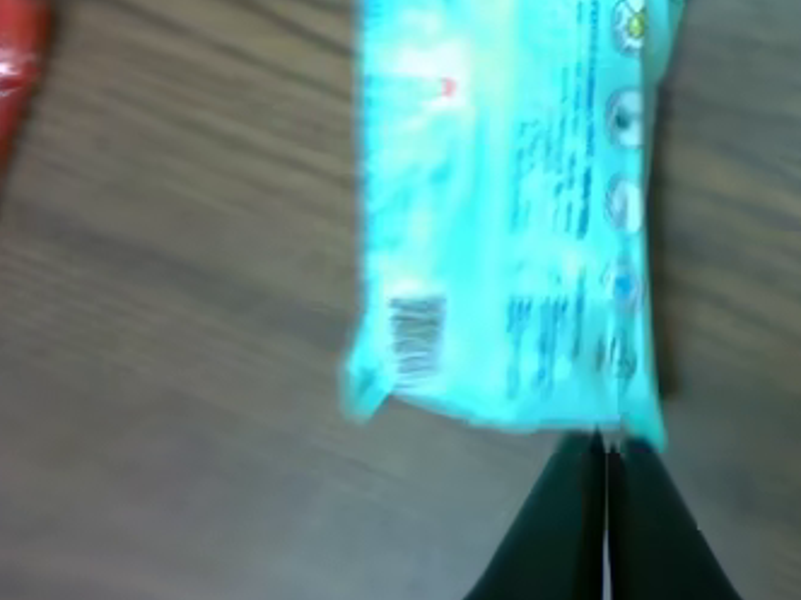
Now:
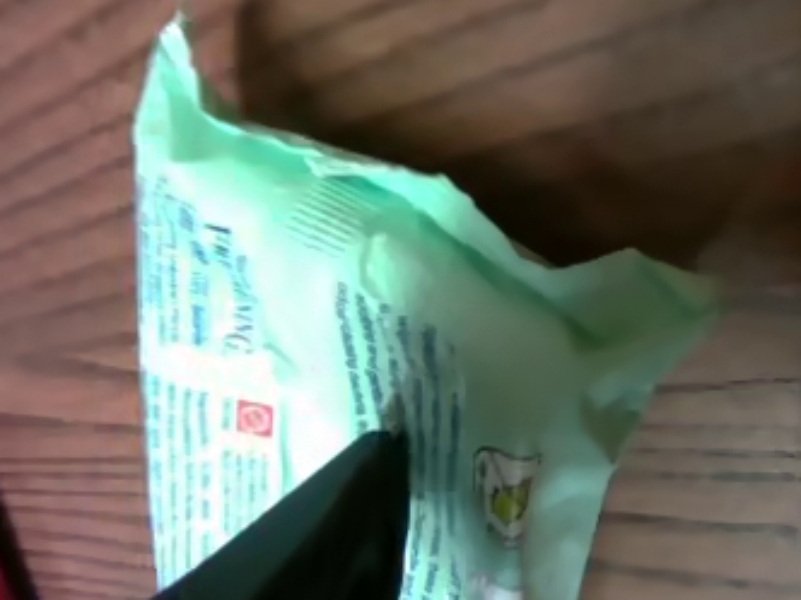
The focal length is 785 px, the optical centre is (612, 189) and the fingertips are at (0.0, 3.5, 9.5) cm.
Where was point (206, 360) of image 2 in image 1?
[415, 56]
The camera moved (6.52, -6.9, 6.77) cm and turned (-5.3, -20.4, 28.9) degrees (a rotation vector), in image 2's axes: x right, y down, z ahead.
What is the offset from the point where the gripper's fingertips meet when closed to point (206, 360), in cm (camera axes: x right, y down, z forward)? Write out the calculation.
Same point in image 1: (415, 56)
Lens distortion: small
With the camera's turn undone = (415, 56) rotated by (5.3, 20.4, -28.9) degrees = (630, 30)
Disparity in x = 630 - 206 = 424 px
Pixels from centre = 630 - 612 = 18 px
Depth = (focal length * move right - pixels from centre * move ahead) / disparity = (785 * 6.52 - 18 * 6.77) / 424 = (5118.2 - 121.86) / 424 = 4996.34 / 424 = 11.8 cm
Right of the camera = (x - centre x) * depth / focal length = (206 - 612) * 11.8 / 785 = -6.1 cm
Down from the camera = (y - centre y) * depth / focal length = (360 - 189) * 11.8 / 785 = 2.6 cm
From the fingertips = (right, down, depth) - fingertips = (-6.1, 2.6, 11.8) - (0.0, 3.5, 9.5) = (-6.1, -0.9, 2.3) cm
Would the fingertips close on that exact spot? no
